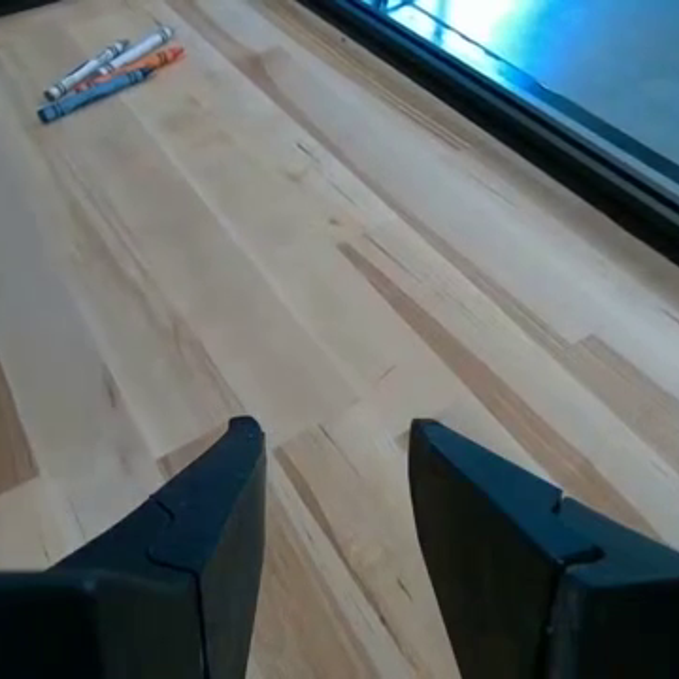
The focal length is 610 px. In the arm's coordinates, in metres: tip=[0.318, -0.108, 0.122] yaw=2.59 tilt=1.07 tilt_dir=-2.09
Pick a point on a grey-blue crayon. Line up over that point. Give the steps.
Grey-blue crayon: pixel (53, 112)
Going straight down, the gripper lands at: (341, 645)
Offset right in the picture ≈ -0.181 m
Offset up in the picture ≈ 0.336 m
Picture right, in the arm's axes = (cos(yaw), sin(yaw)) = (cos(2.59), sin(2.59)) = (-0.852, 0.524)
Picture up, in the arm's axes = (-sin(yaw), cos(yaw)) = (-0.524, -0.852)
Move = offset right × picture right + offset up × picture up = -0.181 × (-0.852, 0.524) + 0.336 × (-0.524, -0.852) = (-0.022, -0.381) m
Goal = tip + move = (0.318, -0.108) + (-0.022, -0.381) = (0.296, -0.489) m
Length of the move = √((-0.022)² + (-0.381)²) = 0.382 m
Lined up already (within 0.02 m)? 0.382 ≥ 0.02, so no
